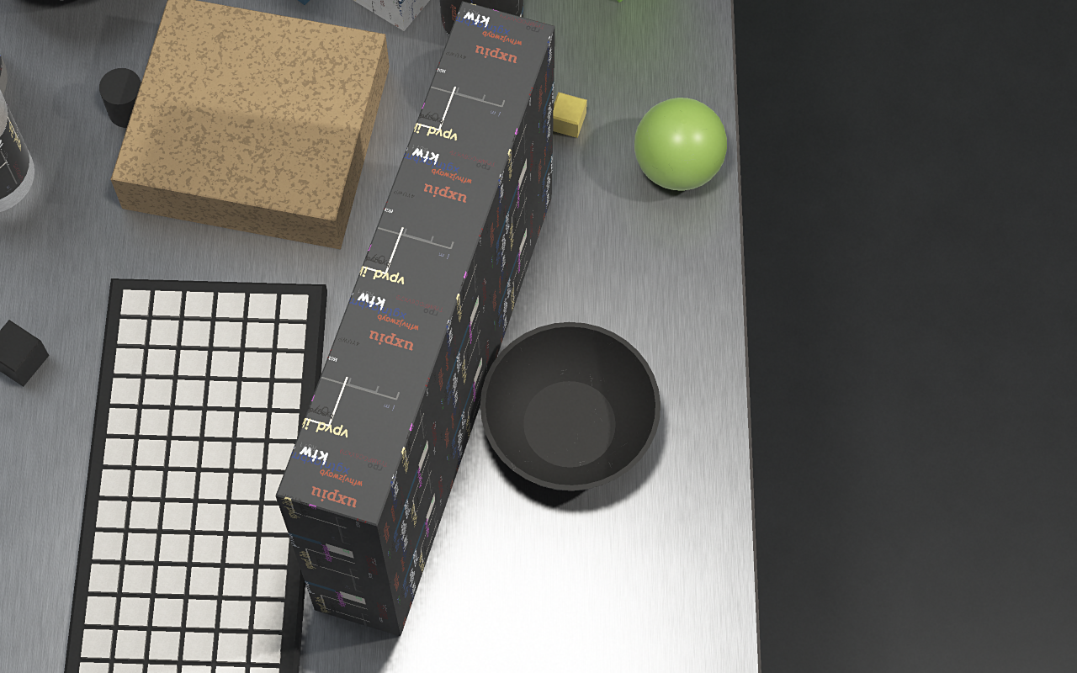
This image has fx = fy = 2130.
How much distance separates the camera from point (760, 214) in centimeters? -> 214cm
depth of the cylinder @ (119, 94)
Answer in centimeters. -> 132cm
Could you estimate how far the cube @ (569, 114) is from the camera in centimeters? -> 132cm
